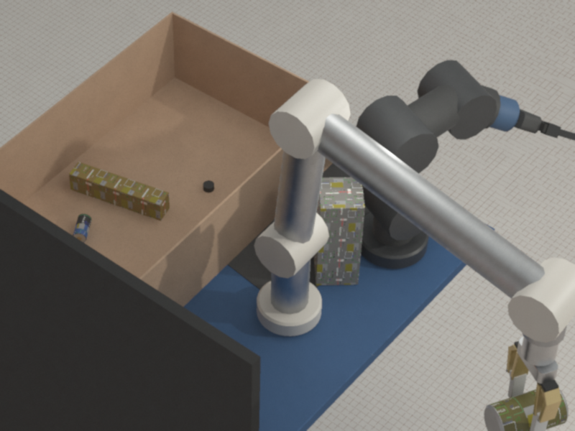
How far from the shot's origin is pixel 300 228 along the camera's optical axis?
2.584m

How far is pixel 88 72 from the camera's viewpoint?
4360 millimetres

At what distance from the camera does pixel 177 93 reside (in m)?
3.176

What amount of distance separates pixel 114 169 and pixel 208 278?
1.106ft

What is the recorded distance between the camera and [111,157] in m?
3.046

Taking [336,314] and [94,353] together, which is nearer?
[94,353]

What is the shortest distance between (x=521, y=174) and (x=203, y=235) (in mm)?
1595

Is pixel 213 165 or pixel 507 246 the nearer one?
pixel 507 246

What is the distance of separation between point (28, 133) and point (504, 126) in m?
0.868

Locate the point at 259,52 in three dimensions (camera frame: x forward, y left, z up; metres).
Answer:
(4.438, 0.078, 0.460)

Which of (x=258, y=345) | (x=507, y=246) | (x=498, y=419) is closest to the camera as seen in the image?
(x=507, y=246)

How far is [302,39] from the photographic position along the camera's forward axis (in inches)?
176.39

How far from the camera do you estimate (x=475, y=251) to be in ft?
7.660

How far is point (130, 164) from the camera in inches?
119.50

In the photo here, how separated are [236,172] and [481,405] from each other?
952 mm

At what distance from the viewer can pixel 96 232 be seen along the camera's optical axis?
9.551ft

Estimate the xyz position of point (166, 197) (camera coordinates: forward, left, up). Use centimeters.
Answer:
(292.1, 22.4, 3.4)
